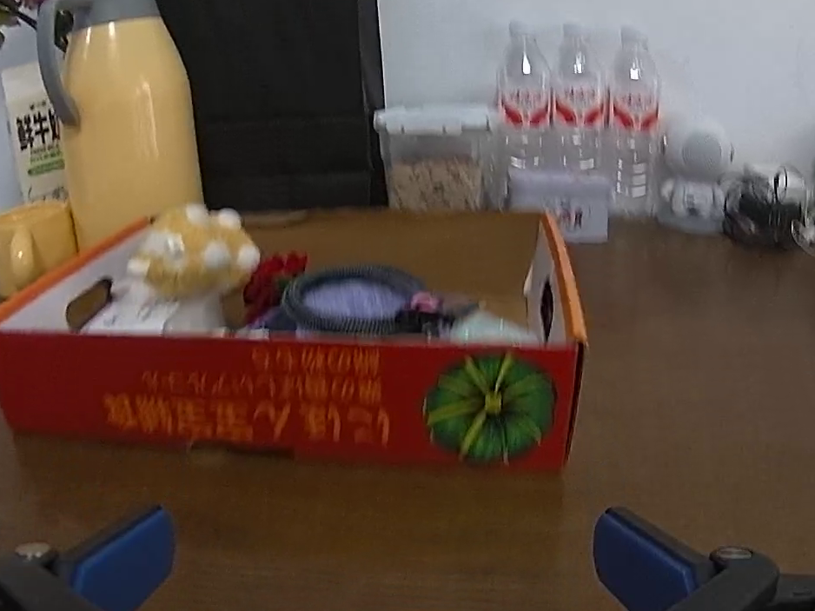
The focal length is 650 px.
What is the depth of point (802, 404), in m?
0.340
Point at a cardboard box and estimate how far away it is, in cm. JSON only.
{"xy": [324, 396], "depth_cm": 29.7}
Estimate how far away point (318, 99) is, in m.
0.637
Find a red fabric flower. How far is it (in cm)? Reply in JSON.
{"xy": [266, 286], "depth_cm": 42.6}
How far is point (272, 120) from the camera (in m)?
0.657
